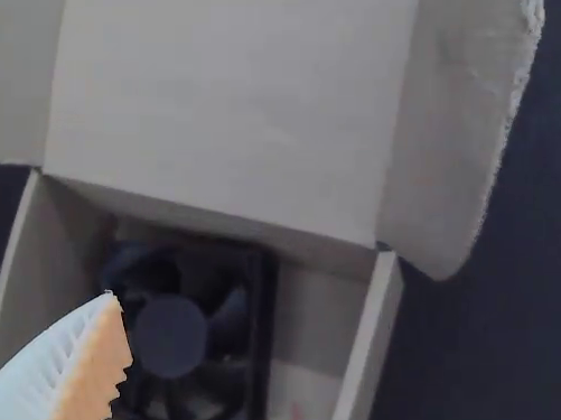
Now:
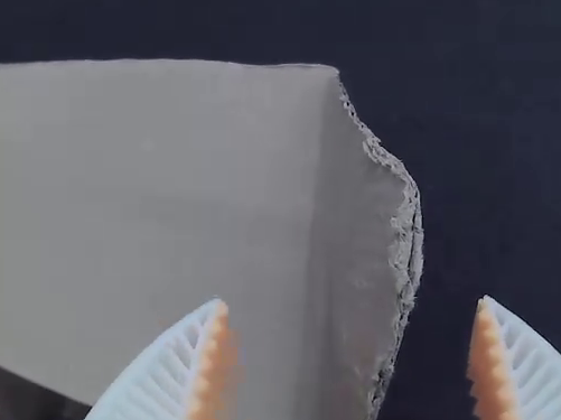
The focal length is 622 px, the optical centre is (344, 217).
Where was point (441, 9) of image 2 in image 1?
out of view
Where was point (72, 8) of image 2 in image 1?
out of view
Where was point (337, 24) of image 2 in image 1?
out of view
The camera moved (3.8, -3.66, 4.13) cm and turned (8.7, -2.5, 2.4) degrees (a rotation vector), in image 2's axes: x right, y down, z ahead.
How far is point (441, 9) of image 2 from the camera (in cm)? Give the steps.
In image 1: out of view, so can't triangulate
Depth ≈ 37.9 cm
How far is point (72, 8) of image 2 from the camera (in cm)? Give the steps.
In image 1: out of view, so can't triangulate
Depth ≈ 47.2 cm
